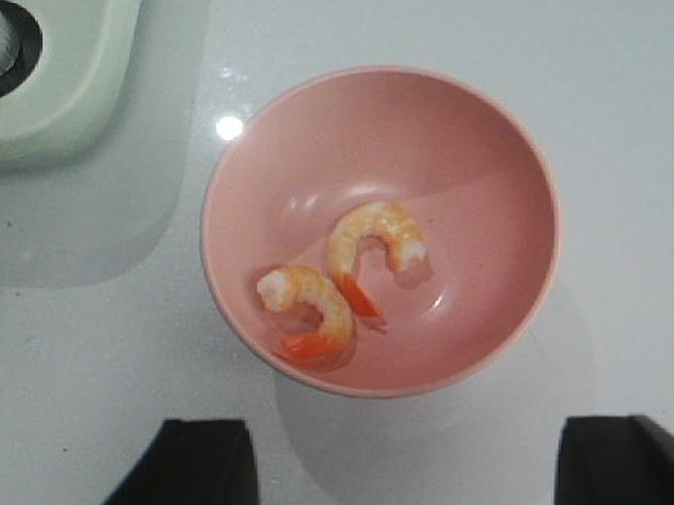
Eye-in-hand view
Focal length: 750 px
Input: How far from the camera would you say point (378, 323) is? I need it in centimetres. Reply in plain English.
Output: The camera's distance to point (378, 323) comes out to 31.9 centimeters.
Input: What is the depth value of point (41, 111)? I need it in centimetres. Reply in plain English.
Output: Looking through the camera, point (41, 111) is about 31.3 centimeters away.
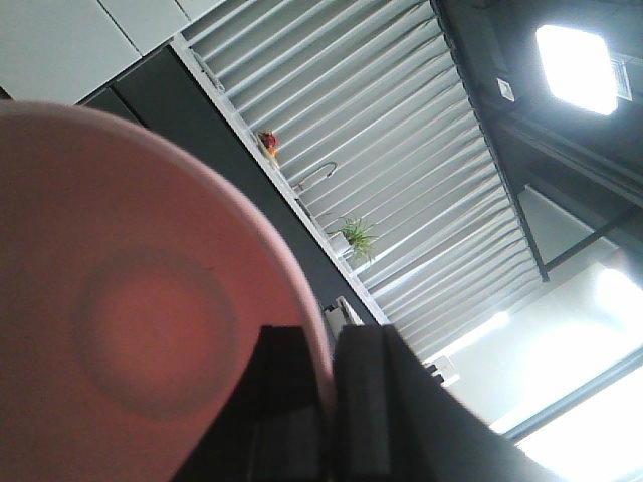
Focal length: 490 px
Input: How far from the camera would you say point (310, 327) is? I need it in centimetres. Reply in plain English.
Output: The camera's distance to point (310, 327) comes out to 10.5 centimeters.
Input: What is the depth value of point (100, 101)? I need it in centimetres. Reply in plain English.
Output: Looking through the camera, point (100, 101) is about 305.4 centimeters away.
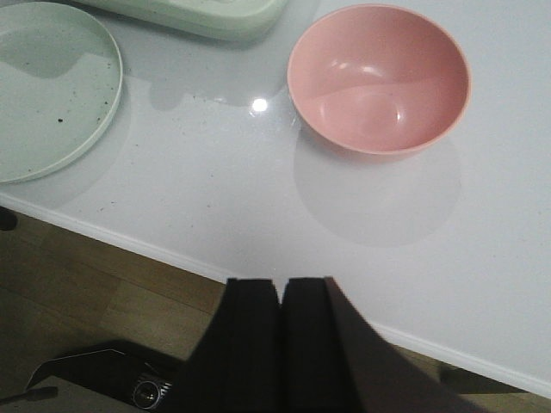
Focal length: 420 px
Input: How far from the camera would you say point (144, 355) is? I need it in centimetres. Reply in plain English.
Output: The camera's distance to point (144, 355) comes out to 105.2 centimeters.
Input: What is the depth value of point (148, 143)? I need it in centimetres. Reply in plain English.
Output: Looking through the camera, point (148, 143) is about 36.7 centimeters away.
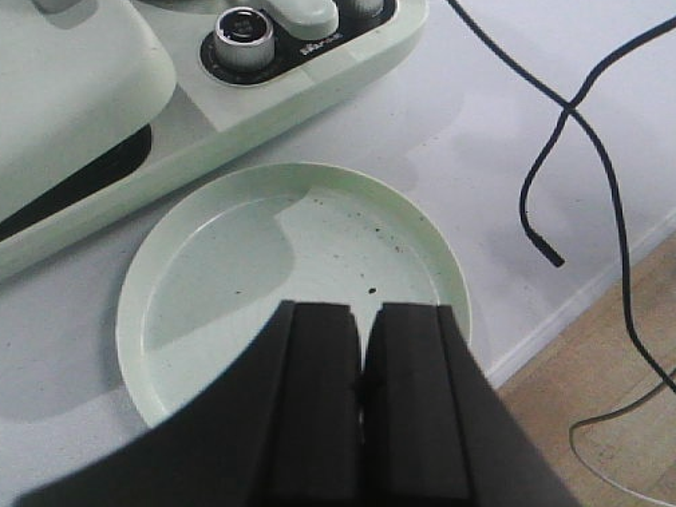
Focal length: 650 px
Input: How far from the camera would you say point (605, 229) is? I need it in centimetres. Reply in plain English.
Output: The camera's distance to point (605, 229) comes out to 41.9 centimeters.
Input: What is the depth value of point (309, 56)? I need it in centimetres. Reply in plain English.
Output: Looking through the camera, point (309, 56) is about 38.7 centimeters away.
